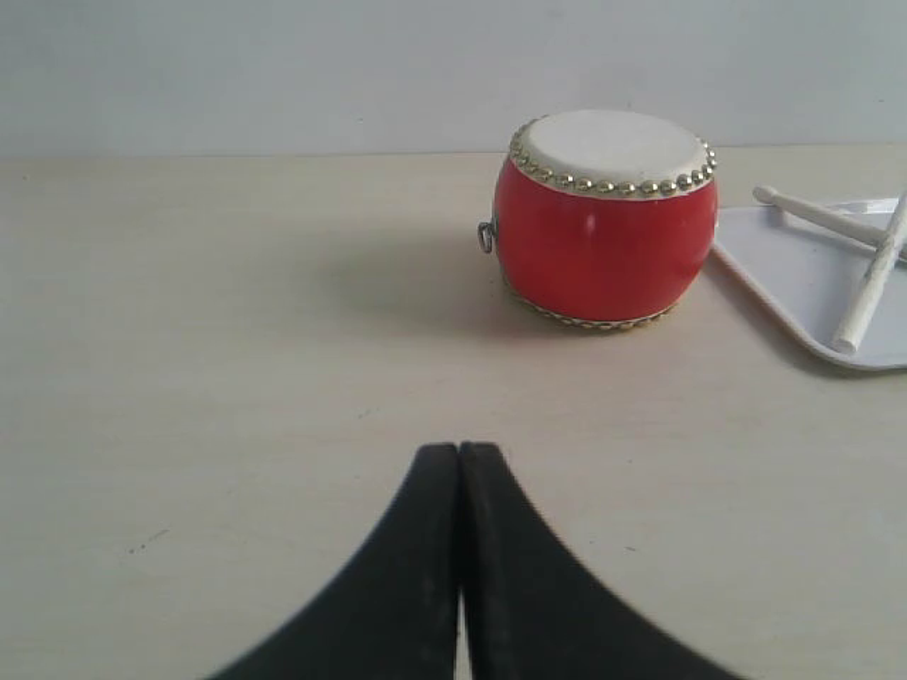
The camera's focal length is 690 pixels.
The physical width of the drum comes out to 133 mm.
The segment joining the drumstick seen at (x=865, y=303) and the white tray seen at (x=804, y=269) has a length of 62 mm.
